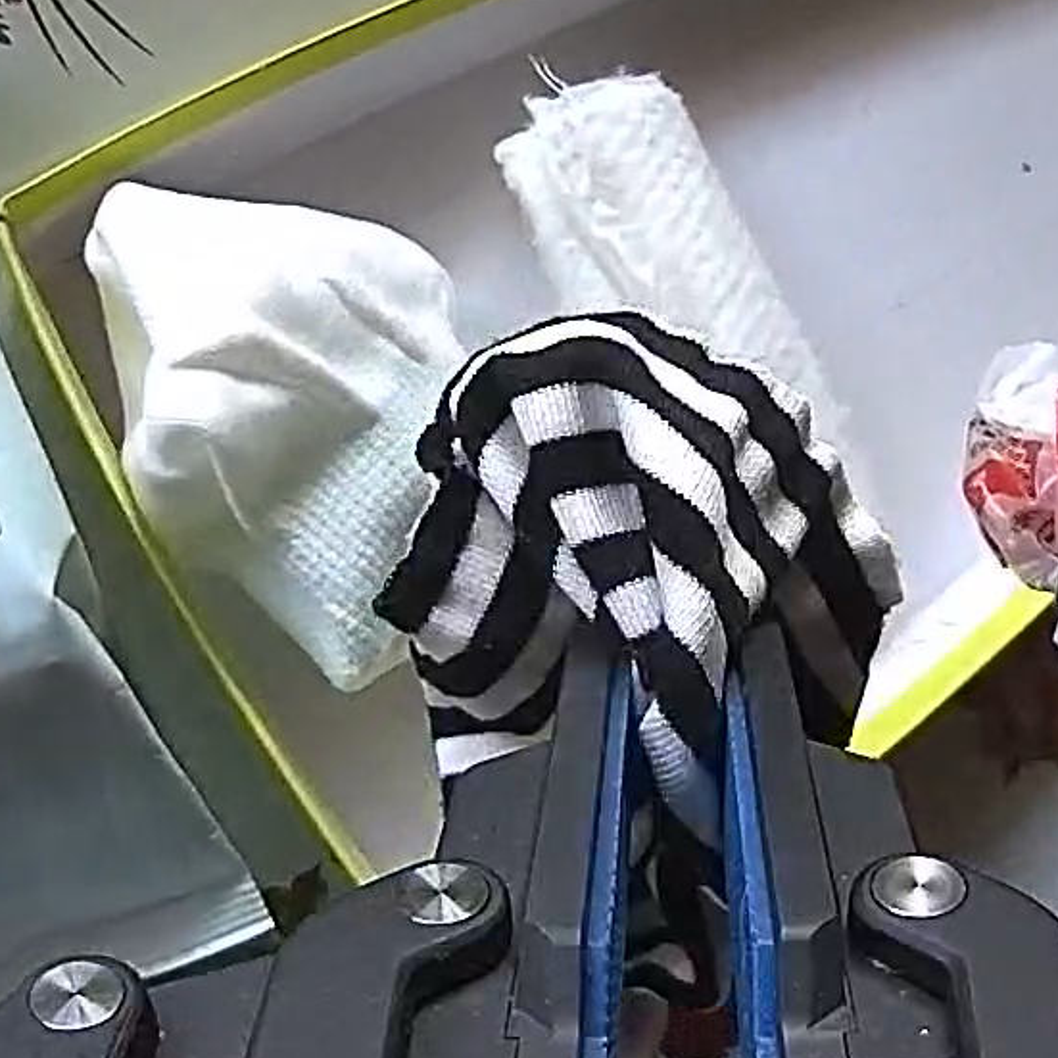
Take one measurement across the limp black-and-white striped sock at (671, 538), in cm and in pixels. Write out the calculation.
Actual size: about 4.9 cm
Opposite edges: (405, 548), (856, 532)
Apparent size = sqrt((856 - 405)^2 + (548 - 532)^2) = 451 px
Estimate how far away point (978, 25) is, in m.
0.290
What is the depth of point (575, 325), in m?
0.121
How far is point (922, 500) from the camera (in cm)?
25.0
